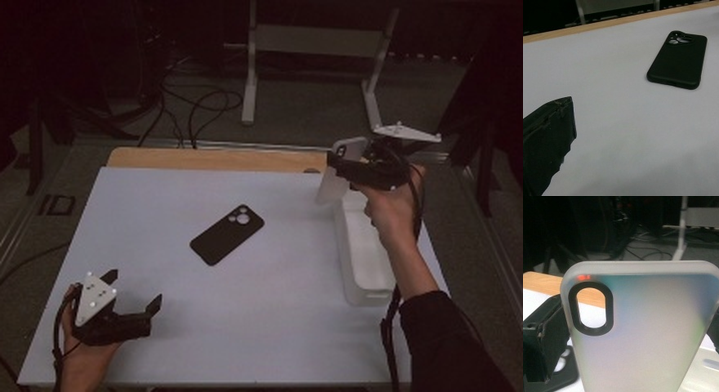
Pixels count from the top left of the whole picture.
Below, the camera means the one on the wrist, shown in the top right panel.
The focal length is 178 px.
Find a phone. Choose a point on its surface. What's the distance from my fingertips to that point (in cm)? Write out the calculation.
Where the fingertips would meet: at (661, 101), depth ~ 11.2 cm
Phone: at (678, 59), depth ~ 28.8 cm
Ahead = object depth - fingertip depth = 28.8 - 11.2 = 17.6 cm
Right of the fingertips ~ 4.4 cm
Down from the fingertips ~ -6.5 cm
Straight-line distance = sqrt(ahead**2 + right**2 + down**2) = sqrt(17.6**2 + 4.4**2 + (-6.5)**2) = 19.3 cm
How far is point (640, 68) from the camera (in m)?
0.29
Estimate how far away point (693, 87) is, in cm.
24.7
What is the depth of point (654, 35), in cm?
37.9
